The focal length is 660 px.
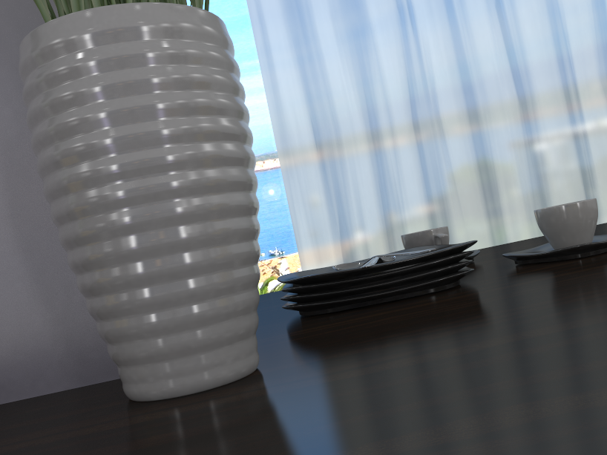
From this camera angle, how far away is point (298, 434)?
281 mm

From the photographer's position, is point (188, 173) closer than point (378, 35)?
Yes

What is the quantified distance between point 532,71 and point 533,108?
8.2 inches

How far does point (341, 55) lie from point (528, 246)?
8.45 feet

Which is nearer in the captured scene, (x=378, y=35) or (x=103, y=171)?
(x=103, y=171)

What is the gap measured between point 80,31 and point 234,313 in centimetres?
20

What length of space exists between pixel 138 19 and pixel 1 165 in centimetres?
24

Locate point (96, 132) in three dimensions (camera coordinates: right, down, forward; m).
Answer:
(-0.12, -0.06, 0.40)

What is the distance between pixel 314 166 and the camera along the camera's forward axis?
139 inches

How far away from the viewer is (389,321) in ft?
1.89

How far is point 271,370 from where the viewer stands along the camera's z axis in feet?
1.48

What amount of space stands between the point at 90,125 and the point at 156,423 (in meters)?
0.18

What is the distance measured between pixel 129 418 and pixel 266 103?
136 inches

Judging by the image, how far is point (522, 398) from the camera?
264 millimetres

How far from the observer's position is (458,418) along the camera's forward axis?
0.26m

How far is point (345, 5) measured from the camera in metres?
3.58

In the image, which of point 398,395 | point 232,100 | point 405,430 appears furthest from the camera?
point 232,100

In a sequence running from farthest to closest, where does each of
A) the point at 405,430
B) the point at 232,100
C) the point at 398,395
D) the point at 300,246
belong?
the point at 300,246
the point at 232,100
the point at 398,395
the point at 405,430

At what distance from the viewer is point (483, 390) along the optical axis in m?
0.29

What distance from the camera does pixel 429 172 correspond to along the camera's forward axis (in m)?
3.58

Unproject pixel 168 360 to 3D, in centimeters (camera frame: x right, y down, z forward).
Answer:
(-9, 8, 42)

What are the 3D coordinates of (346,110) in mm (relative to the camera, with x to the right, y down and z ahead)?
(236, -634, 3576)

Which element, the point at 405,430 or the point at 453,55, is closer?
the point at 405,430
